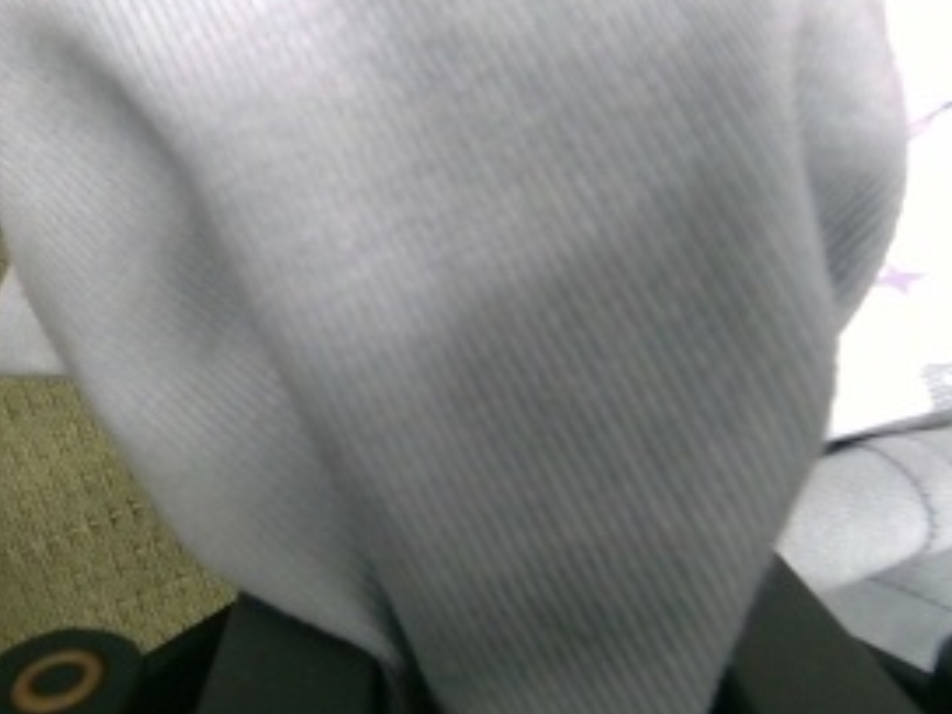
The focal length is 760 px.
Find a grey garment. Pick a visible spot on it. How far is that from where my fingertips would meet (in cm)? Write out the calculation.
Where the fingertips would meet: at (453, 418), depth ~ 11.4 cm
Grey garment: at (446, 204), depth ~ 5.6 cm
Forward = object depth - fingertip depth = 5.6 - 11.4 = -5.8 cm
Right of the fingertips ~ -0.5 cm
Down from the fingertips ~ -1.9 cm
Total distance = sqrt(forward**2 + right**2 + down**2) = sqrt((-5.8)**2 + (-0.5)**2 + (-1.9)**2) = 6.1 cm
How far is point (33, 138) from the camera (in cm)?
6.8
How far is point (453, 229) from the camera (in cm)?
5.6
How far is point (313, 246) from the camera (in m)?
0.058
